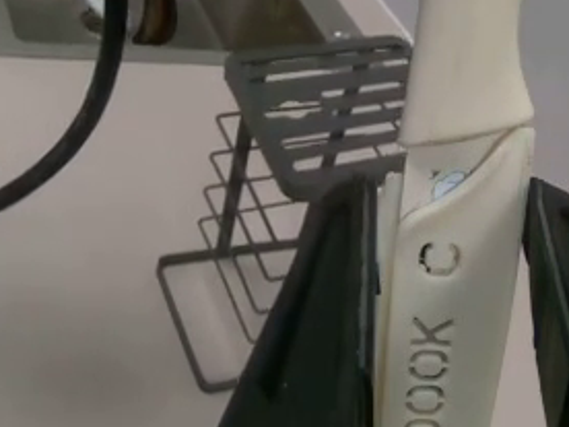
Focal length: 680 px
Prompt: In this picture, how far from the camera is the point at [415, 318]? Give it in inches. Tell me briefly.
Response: Maybe 4.6 inches.

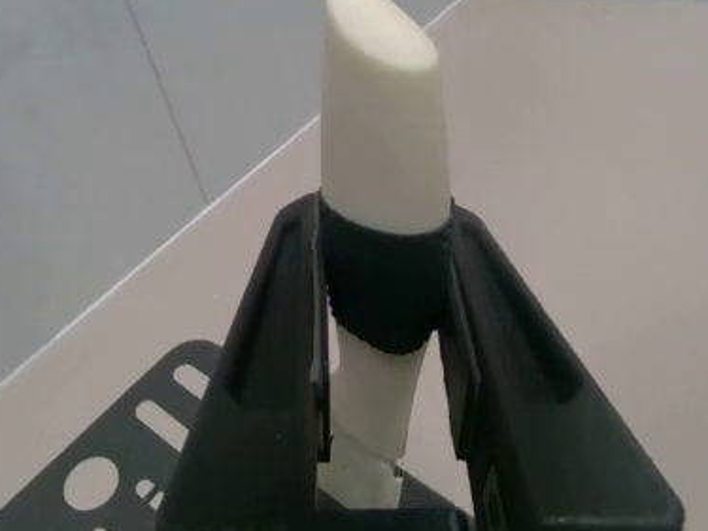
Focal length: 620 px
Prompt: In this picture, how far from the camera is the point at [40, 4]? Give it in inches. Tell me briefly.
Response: Maybe 16.7 inches.

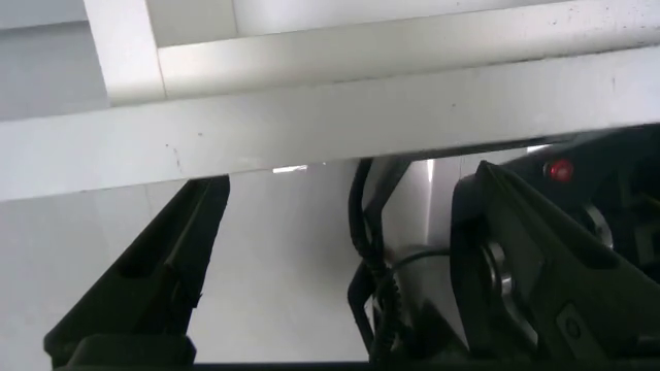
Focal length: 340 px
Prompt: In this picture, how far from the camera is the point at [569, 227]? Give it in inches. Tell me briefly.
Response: Maybe 3.5 inches.

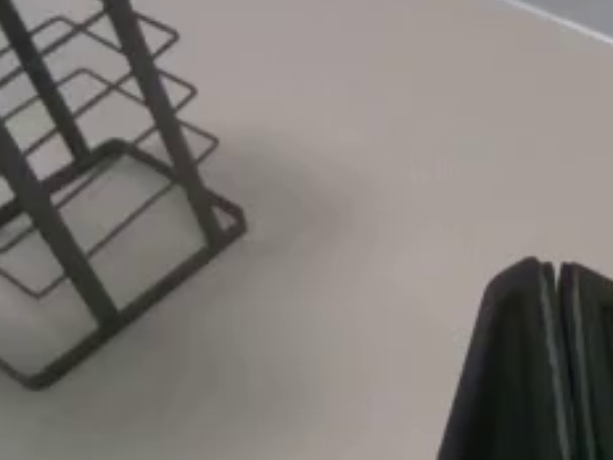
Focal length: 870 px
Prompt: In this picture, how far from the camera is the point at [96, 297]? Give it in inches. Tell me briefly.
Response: Maybe 18.2 inches.

